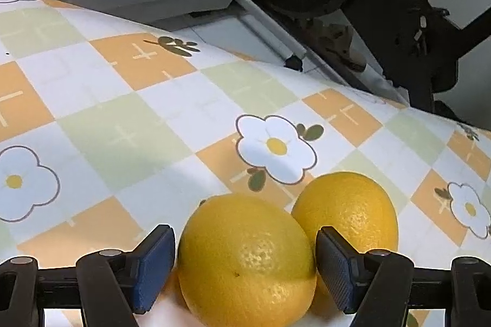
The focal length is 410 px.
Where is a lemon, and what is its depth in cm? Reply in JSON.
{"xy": [244, 258], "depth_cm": 13.3}
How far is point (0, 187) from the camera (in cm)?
16.6
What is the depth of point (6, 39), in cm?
22.5
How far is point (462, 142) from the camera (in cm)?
37.4
